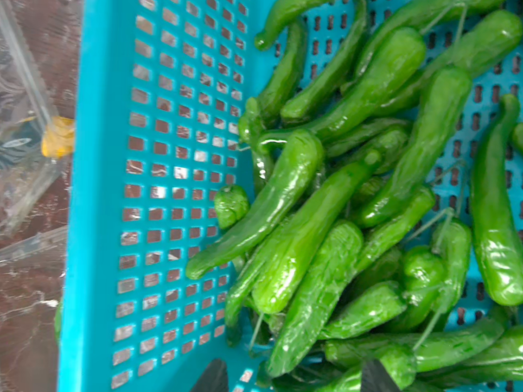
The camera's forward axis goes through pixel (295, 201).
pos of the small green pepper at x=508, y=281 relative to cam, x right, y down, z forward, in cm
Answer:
[10.6, 3.9, 15.3]
